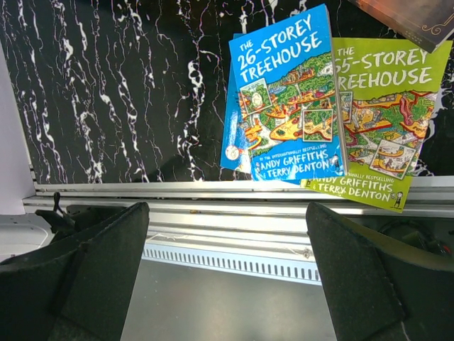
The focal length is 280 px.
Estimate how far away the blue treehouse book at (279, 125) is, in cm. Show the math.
Real size ≈ 19.6 cm
Endpoints: (270, 26), (285, 180)
Apparent size = √((285 - 270)² + (180 - 26)²) = 155 px
Distance from the camera = focal length · real size / apparent size = 280 · 19.6 / 155 = 35.4 cm
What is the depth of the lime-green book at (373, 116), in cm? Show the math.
Real size ≈ 19.5 cm
Endpoints: (352, 200), (393, 39)
Apparent size = √((393 - 352)² + (200 - 39)²) = 166 px
Distance from the camera = focal length · real size / apparent size = 280 · 19.5 / 166 = 32.9 cm
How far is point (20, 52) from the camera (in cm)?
64.2
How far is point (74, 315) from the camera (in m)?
0.080
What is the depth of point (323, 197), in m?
0.416
